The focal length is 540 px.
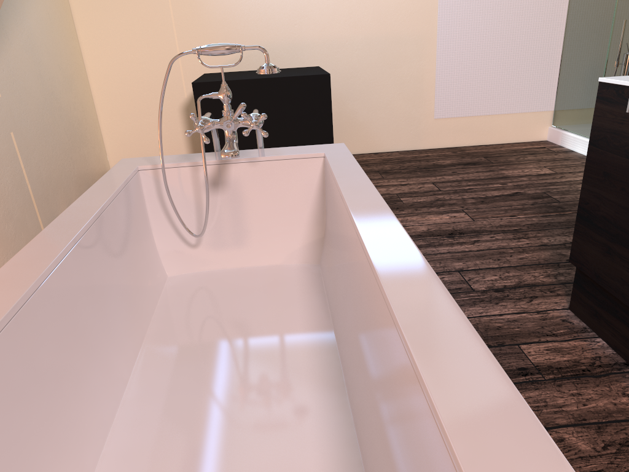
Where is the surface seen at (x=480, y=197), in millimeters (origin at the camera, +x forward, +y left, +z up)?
(3457, -1051, 382)

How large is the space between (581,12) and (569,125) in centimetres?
86

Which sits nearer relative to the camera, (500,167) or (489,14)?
(500,167)

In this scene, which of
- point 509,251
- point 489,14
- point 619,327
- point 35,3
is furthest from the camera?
point 489,14

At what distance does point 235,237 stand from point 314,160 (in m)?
0.38

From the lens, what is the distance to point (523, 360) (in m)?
1.81

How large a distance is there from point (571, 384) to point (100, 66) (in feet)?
13.6

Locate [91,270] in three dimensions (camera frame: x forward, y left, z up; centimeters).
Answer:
(126, 52, -3)

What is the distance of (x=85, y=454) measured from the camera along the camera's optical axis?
105 centimetres

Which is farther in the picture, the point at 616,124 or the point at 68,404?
the point at 616,124

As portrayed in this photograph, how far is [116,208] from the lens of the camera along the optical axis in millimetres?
1515

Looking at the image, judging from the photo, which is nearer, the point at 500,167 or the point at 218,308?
the point at 218,308

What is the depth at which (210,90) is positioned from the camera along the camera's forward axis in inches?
136

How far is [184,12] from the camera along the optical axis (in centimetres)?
426

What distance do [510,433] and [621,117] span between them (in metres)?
1.42

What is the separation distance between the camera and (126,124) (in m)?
4.56

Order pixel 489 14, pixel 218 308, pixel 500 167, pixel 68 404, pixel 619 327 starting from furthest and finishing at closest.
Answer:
pixel 489 14 → pixel 500 167 → pixel 619 327 → pixel 218 308 → pixel 68 404

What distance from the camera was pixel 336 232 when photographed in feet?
5.18

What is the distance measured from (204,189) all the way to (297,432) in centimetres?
100

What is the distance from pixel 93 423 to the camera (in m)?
1.12

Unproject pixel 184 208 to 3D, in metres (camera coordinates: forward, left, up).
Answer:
(1.86, 0.44, 0.17)

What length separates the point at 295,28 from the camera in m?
4.37

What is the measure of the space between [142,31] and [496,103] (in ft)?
9.86
